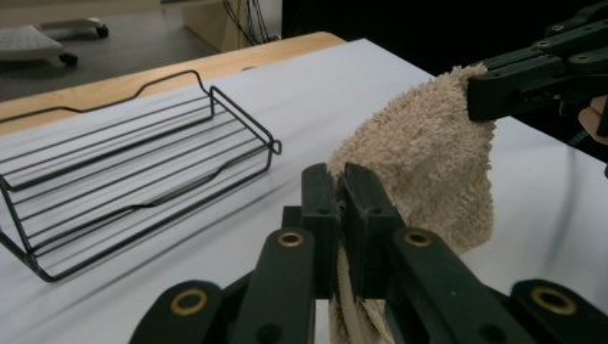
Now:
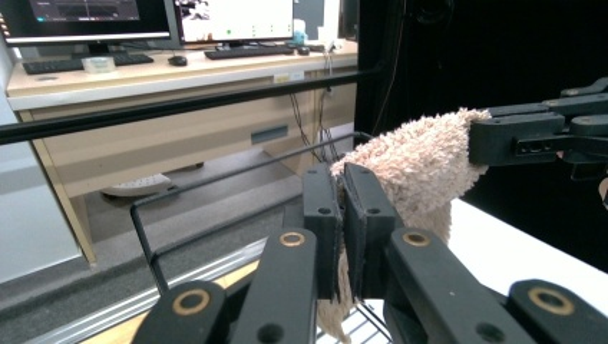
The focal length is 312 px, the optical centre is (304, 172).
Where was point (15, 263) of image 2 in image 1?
out of view
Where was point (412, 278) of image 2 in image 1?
on the gripper
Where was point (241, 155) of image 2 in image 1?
[156, 27]
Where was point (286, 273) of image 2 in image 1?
on the gripper
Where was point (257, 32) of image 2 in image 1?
out of view
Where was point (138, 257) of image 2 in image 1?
hidden
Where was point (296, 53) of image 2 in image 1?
out of view
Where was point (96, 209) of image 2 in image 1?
out of view
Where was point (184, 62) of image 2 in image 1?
out of view
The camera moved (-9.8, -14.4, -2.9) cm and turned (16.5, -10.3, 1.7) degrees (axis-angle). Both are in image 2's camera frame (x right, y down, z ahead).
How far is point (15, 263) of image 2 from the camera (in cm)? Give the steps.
Match in image 1: out of view, so can't triangulate
Depth ≈ 111.9 cm
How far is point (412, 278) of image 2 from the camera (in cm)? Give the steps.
Match in image 1: it moves with the camera, so can't triangulate
Depth ≈ 5.8 cm
